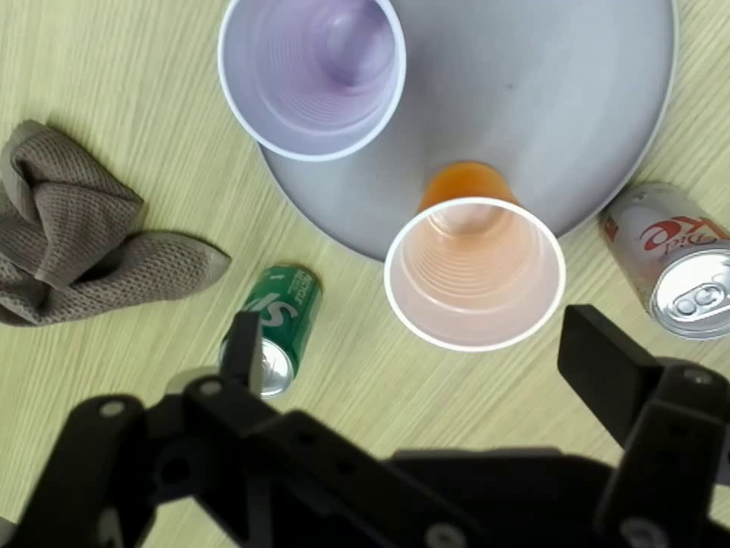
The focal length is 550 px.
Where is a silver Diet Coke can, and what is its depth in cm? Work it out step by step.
Pixel: (690, 262)
Edges: (644, 306), (716, 222)
Span in pixels = sqrt((716 - 644)^2 + (306 - 222)^2) = 111 px
Actual span ≈ 5.8 cm
Distance = focal length * actual span / span in pixels = 550 * 5.8 / 111 = 28.7 cm
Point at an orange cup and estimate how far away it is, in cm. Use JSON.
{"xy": [477, 278], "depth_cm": 36.2}
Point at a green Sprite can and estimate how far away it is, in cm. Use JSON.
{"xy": [287, 312], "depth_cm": 39.4}
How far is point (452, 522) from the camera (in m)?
0.071
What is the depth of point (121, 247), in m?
0.465
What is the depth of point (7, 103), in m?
0.448
